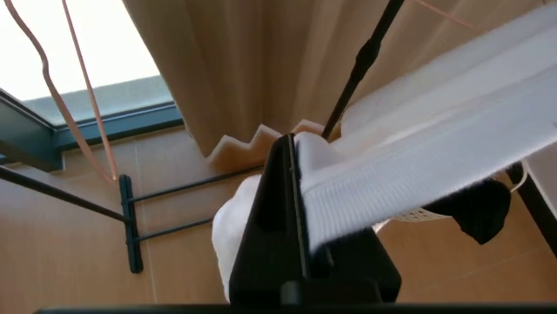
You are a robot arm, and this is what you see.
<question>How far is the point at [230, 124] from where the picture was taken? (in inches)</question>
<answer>46.3</answer>
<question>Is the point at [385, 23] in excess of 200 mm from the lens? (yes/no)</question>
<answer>yes</answer>
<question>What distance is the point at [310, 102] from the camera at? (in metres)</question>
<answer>1.194</answer>
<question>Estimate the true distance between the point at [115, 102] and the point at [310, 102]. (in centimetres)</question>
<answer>83.9</answer>
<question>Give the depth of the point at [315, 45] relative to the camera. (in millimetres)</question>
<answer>794</answer>
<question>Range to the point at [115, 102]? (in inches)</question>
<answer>48.5</answer>
